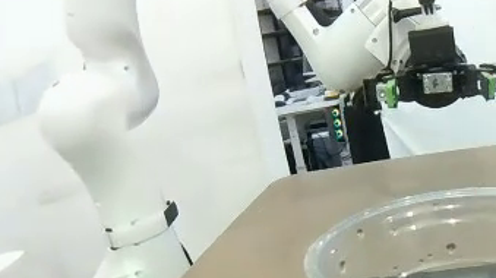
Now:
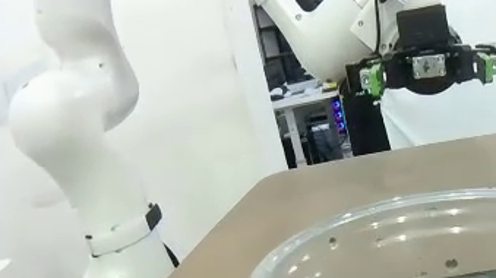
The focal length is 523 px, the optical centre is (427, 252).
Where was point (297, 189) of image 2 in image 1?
[308, 192]
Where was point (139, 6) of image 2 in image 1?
[150, 11]
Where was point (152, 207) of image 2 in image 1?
[170, 204]
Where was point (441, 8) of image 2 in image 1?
[449, 29]
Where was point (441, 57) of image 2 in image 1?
[448, 75]
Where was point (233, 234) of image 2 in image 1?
[249, 231]
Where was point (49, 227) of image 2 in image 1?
[52, 224]
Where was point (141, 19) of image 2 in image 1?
[151, 24]
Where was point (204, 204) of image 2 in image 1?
[207, 206]
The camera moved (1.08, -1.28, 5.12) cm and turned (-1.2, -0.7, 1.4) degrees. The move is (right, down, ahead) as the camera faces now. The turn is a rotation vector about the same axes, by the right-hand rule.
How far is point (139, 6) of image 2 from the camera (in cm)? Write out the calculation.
Match in image 1: (150, 11)
Lens distortion: too large to triangulate
Depth ≈ 135.9 cm
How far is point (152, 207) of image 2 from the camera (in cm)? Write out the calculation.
Match in image 1: (170, 204)
Lens distortion: too large to triangulate
Depth ≈ 68.0 cm
